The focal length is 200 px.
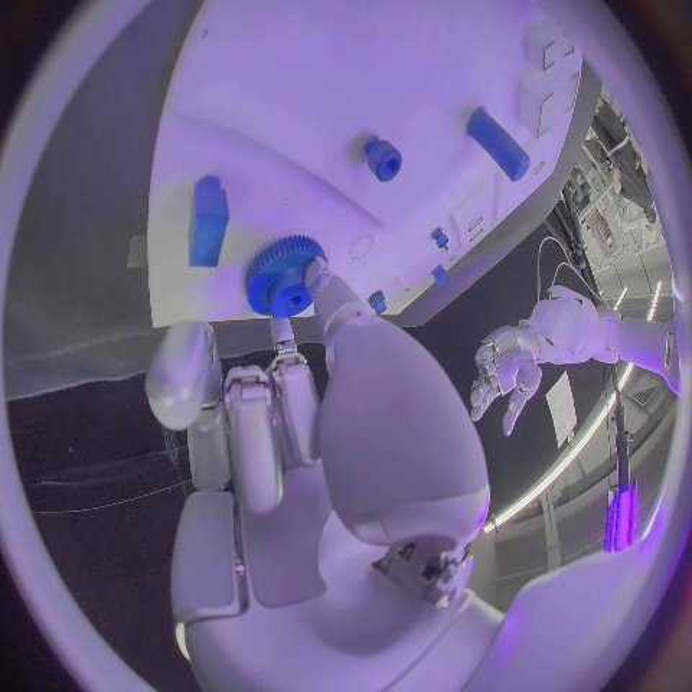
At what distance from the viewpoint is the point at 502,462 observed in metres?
0.76

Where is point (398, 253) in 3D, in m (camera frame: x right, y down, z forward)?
(0.062, -0.077, 0.189)

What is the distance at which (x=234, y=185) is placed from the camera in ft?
0.22

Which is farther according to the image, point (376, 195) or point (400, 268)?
point (400, 268)

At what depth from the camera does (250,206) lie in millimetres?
81

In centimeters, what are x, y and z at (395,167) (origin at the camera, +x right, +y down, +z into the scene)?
(2.4, -6.1, 6.8)

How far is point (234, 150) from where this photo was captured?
0.06 metres

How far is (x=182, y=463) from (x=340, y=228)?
2.243 feet

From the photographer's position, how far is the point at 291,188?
84mm

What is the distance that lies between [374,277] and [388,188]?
0.377 feet

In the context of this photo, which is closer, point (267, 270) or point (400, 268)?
point (267, 270)

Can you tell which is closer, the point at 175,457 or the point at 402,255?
the point at 402,255

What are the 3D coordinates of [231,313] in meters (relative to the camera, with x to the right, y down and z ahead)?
(-0.087, -0.020, 0.141)

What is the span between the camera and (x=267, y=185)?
0.08 meters

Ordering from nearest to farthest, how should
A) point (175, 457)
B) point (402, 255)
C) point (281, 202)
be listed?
point (281, 202) < point (402, 255) < point (175, 457)

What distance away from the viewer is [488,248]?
0.33 meters

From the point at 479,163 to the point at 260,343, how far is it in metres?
0.27

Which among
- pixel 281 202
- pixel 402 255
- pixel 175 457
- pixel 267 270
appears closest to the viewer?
pixel 281 202

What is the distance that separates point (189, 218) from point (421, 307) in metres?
0.49

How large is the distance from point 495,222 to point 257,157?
0.34 meters

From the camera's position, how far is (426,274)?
0.935 ft

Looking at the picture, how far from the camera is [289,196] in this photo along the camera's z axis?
8.8 centimetres

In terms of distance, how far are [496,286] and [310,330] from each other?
0.76 m
